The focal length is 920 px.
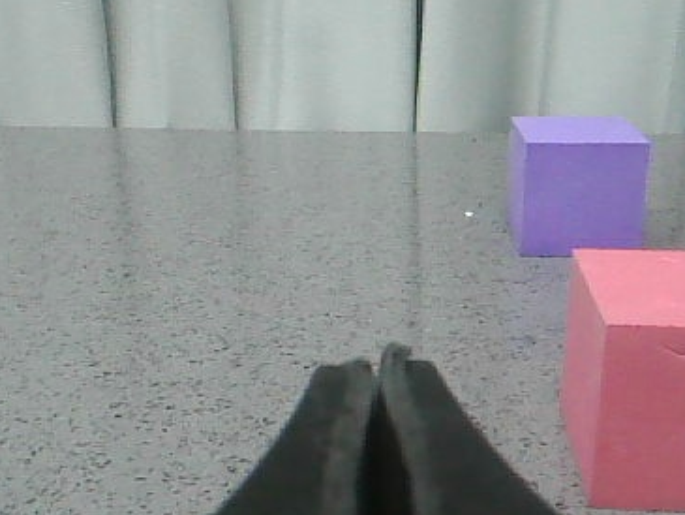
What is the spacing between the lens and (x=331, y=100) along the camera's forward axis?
0.73 m

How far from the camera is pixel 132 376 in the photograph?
356mm

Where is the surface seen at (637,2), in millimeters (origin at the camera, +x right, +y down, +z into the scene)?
(220, -189, 673)

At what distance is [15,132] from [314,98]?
23.7cm

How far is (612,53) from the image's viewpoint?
692mm

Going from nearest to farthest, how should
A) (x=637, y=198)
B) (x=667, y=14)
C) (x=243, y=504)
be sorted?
(x=243, y=504), (x=637, y=198), (x=667, y=14)

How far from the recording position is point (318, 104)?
0.73m

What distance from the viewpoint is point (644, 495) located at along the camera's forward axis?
27.3cm

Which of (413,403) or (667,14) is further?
(667,14)

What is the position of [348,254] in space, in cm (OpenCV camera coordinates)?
(0.3, -0.2, 47.5)

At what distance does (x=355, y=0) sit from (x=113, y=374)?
42.7 centimetres

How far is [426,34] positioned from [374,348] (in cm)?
38.9

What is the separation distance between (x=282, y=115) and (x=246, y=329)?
1.229 feet

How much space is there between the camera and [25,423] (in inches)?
12.83

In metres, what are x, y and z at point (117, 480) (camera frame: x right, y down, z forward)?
(-0.070, 0.069, 0.293)

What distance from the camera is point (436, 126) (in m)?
0.72

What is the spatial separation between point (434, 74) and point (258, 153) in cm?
15.3

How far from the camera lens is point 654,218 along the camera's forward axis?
1.705 ft

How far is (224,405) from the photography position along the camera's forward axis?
13.15 inches

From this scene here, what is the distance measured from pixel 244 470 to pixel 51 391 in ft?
0.30

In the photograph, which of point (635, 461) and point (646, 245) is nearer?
point (635, 461)

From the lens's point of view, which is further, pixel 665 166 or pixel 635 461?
pixel 665 166

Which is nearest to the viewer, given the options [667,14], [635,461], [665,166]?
[635,461]
